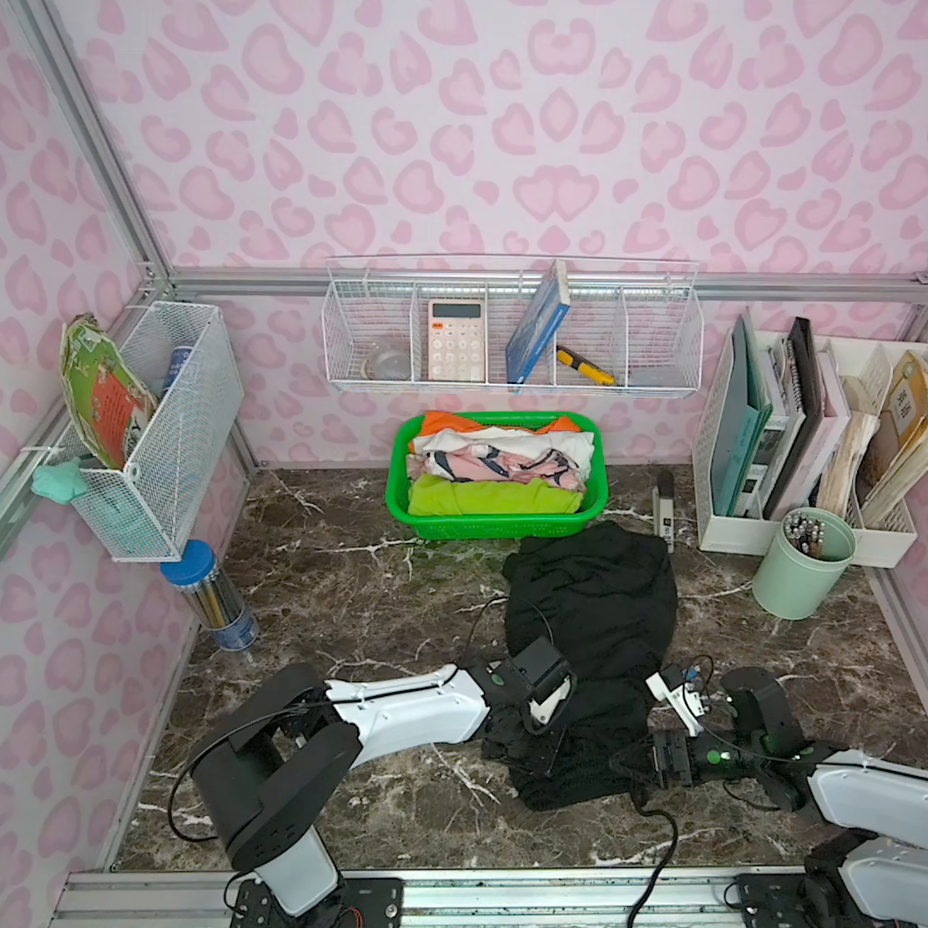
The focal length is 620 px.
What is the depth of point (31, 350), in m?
0.733
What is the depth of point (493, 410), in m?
1.185
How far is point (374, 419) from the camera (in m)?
1.194
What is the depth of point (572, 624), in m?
1.004
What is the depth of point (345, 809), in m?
0.829
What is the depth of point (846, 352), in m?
1.043
